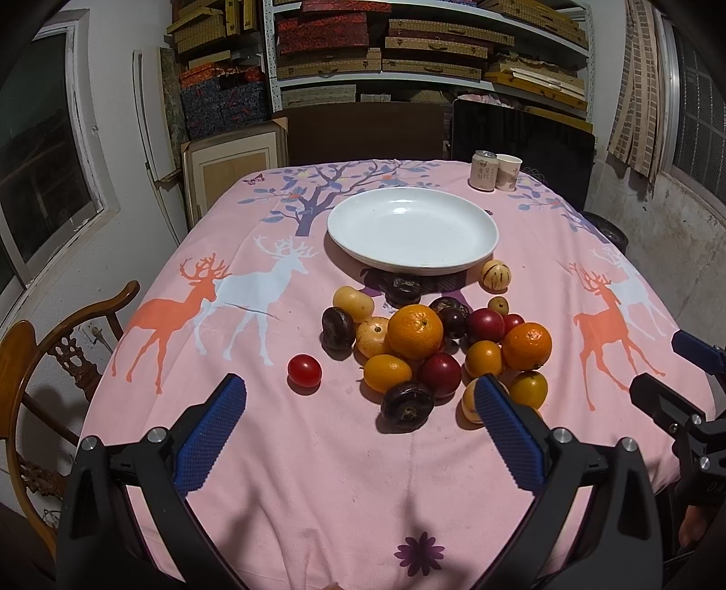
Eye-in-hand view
<question>If one arm comes in from the left edge of the photo and another from the right, which arm is nearer to the paper cup, right or left?</question>
<answer>Right.</answer>
<question>To keep a tool well away from the red cherry tomato at column 303, row 369, on which side of the paper cup should it wait, right or left in the image?</question>
<answer>Right.</answer>
<question>With equal real widths, which would appear wider in the image: the paper cup or the red cherry tomato at column 303, row 369?</question>
<answer>The red cherry tomato.</answer>
<question>If a robot cleared objects in order of distance from the camera, farthest first, would the paper cup be cleared before the red cherry tomato at column 303, row 369?</question>
<answer>Yes.</answer>
